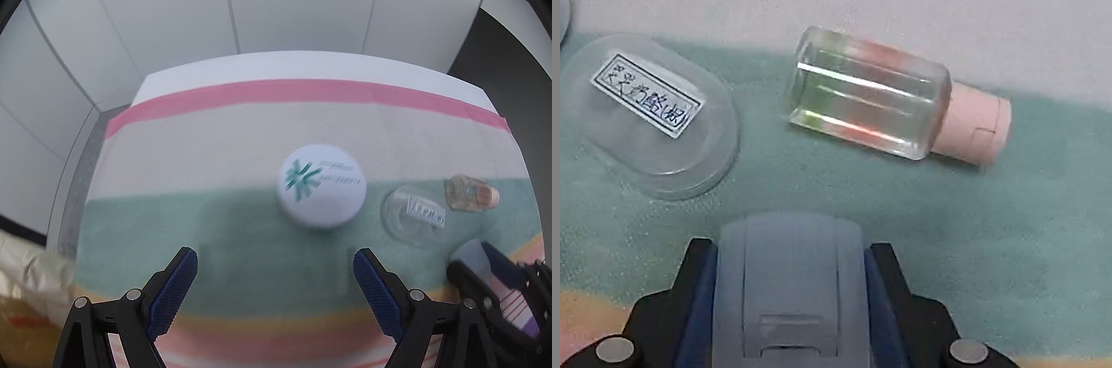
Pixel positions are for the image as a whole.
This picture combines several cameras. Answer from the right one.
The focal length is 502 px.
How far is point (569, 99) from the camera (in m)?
0.153
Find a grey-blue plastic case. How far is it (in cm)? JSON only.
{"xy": [787, 331], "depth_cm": 11.0}
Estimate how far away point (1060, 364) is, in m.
0.113
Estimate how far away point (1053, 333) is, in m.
0.118
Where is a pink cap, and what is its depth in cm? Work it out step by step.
Location: (973, 125)
Edges: (963, 161), (986, 92)
Span in pixels = sqrt((986 - 963)^2 + (161 - 92)^2) = 73 px
Real span: about 2.0 cm
Depth = focal length * real span / span in pixels = 502 * 2.0 / 73 = 13.8 cm
